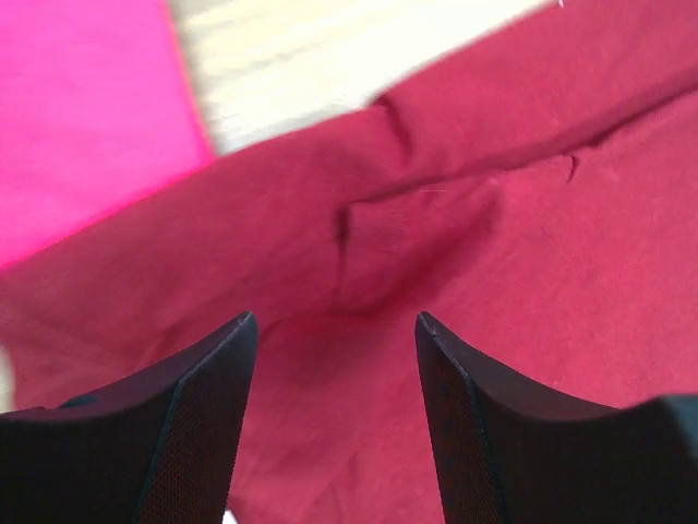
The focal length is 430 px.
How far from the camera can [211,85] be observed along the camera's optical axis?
0.187 m

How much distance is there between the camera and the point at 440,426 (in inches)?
4.27

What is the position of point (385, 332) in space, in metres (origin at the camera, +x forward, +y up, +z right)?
(0.206, -0.031, 0.016)

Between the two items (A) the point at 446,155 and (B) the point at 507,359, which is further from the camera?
(B) the point at 507,359

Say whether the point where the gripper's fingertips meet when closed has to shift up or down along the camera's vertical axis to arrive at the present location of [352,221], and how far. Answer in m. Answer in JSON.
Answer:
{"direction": "up", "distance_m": 0.039}

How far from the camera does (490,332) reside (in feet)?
0.706

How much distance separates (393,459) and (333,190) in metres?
0.137

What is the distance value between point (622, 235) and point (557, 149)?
59 mm

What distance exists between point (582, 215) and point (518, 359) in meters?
0.081

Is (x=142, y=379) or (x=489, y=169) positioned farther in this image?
(x=489, y=169)

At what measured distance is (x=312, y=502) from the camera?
8.35 inches

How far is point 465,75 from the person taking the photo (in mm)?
194

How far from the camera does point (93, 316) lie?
0.154m

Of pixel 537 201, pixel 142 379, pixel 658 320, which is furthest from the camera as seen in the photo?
pixel 658 320

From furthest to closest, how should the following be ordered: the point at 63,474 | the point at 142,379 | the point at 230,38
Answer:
the point at 230,38 > the point at 142,379 > the point at 63,474

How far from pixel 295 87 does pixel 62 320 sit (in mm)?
133

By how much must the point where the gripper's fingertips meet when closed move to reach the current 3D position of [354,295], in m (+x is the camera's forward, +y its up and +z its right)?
(0.052, 0.006, 0.008)

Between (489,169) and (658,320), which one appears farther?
(658,320)

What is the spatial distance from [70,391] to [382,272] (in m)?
0.147

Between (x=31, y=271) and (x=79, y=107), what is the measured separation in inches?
2.46

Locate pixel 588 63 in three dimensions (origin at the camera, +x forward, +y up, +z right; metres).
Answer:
(0.205, 0.098, 0.115)

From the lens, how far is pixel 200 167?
16.1 cm

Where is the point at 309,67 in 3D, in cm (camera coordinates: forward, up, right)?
(19.2, 9.0, -1.9)

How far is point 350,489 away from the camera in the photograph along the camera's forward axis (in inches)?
8.44

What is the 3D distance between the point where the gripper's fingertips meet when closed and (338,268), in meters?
0.051

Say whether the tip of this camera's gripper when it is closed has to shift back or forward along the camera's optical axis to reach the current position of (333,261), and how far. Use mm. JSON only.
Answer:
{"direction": "forward", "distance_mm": 46}

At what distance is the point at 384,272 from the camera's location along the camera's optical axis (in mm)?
202
